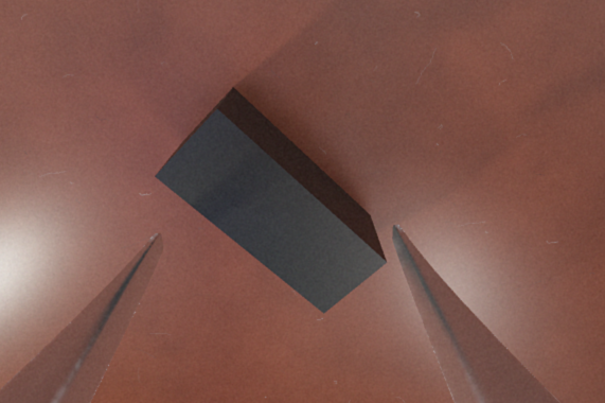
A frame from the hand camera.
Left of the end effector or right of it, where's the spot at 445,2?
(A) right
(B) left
(A) right
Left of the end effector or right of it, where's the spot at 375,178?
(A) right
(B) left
(A) right
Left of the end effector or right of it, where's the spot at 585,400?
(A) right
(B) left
(A) right
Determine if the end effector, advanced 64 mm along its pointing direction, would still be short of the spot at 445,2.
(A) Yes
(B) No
(B) No
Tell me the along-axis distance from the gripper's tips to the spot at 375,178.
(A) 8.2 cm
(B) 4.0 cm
(B) 4.0 cm
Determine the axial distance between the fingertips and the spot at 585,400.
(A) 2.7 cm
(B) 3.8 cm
(B) 3.8 cm
